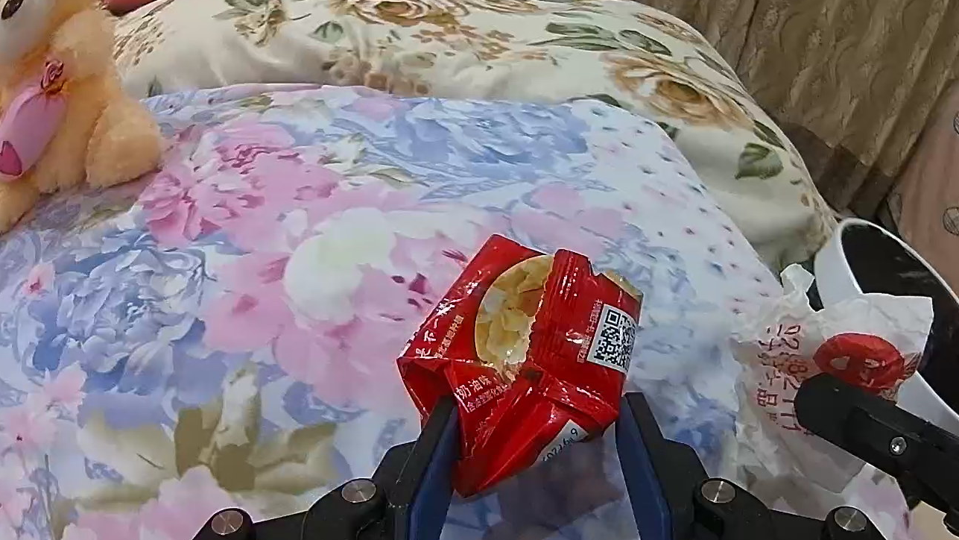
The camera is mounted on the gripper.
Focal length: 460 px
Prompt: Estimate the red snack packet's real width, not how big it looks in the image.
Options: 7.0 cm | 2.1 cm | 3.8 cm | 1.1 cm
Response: 7.0 cm

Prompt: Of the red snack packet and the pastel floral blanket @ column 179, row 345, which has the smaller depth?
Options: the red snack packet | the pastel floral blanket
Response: the red snack packet

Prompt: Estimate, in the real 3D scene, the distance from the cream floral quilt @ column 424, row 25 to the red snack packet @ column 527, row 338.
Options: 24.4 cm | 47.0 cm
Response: 47.0 cm

